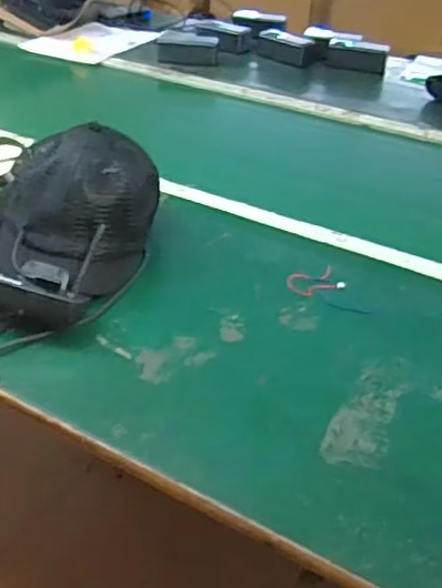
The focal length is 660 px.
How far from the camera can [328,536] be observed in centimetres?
49.9

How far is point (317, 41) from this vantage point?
1.463 metres

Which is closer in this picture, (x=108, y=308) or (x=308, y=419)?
(x=308, y=419)

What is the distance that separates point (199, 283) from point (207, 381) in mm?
152

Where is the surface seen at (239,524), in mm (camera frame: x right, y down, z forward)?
(14, 171, 507)

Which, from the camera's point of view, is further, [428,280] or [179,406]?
[428,280]

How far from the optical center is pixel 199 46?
143.9 centimetres

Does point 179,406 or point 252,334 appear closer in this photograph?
point 179,406

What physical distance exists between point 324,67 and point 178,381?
1070 millimetres

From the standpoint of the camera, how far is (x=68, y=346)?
2.138 feet

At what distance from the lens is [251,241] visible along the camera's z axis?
2.725 feet

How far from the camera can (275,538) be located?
1.626ft

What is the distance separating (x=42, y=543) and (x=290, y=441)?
37.97 inches

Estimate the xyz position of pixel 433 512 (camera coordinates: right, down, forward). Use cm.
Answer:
(16.2, 16.6, 51.5)

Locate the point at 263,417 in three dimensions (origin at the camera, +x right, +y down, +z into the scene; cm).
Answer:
(3.8, 10.8, 58.9)

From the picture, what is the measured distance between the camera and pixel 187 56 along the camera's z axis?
144.5cm

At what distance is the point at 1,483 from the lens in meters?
1.397

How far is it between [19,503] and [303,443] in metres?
0.994

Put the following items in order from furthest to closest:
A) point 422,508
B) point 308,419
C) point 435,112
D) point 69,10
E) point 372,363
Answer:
point 69,10 > point 435,112 > point 372,363 > point 308,419 > point 422,508

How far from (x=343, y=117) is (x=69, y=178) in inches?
27.36

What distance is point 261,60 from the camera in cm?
152.2

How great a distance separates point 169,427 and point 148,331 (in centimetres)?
12.7

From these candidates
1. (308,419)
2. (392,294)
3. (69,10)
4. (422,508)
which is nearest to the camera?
(422,508)
